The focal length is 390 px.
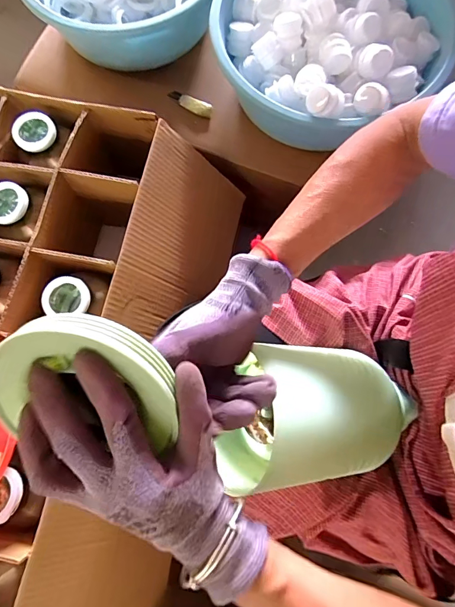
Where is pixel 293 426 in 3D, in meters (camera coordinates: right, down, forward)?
(0.054, 0.098, 0.332)

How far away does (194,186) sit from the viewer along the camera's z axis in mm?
618

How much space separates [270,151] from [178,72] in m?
0.244

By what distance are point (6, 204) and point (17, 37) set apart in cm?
103.6

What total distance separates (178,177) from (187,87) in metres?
0.263

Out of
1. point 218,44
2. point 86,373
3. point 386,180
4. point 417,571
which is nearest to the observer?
point 86,373

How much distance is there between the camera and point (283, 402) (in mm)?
333

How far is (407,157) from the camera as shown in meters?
0.345

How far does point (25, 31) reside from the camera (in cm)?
117.5

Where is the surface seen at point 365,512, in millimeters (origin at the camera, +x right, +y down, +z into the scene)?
(146, 219, 438)

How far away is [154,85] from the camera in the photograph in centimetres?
72.8

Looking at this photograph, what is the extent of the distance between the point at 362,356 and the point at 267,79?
46.7cm

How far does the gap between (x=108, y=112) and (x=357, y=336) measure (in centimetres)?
47.4

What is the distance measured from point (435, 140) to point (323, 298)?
0.200 m

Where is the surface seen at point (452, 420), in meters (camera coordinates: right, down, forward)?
(0.167, 0.084, 0.302)

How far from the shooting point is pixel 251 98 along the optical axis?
574 millimetres

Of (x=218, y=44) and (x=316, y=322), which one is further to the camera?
(x=218, y=44)

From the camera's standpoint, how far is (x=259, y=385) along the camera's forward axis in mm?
288

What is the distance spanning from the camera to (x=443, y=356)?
0.311 meters

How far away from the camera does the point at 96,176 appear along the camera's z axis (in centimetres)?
52.8

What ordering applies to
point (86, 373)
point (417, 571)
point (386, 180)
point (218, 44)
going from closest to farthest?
1. point (86, 373)
2. point (386, 180)
3. point (417, 571)
4. point (218, 44)

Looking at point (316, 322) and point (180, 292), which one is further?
point (180, 292)

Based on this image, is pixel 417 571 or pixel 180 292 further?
pixel 180 292
